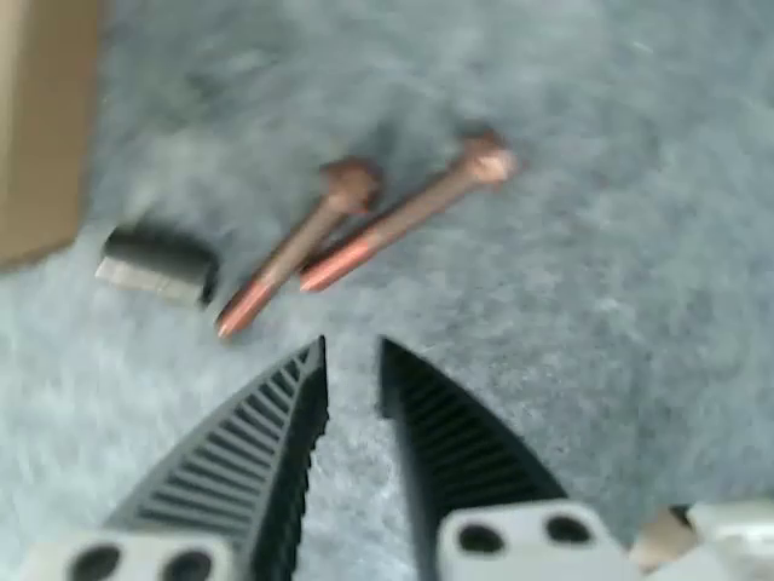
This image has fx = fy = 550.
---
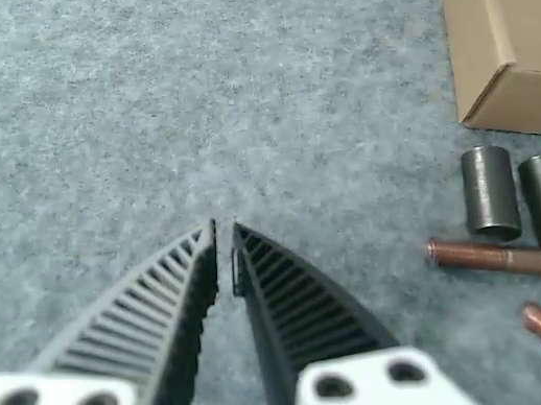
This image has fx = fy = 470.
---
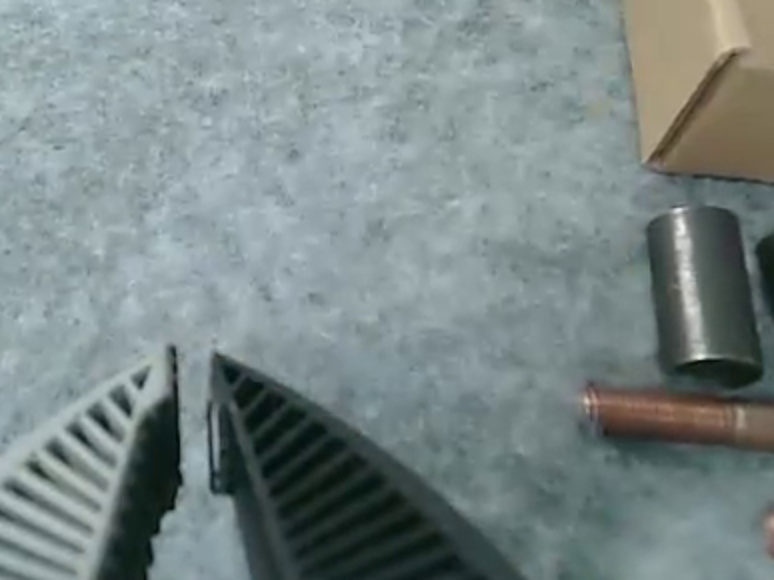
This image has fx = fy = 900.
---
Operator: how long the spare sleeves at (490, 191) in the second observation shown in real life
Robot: Best guess, 0.034 m.
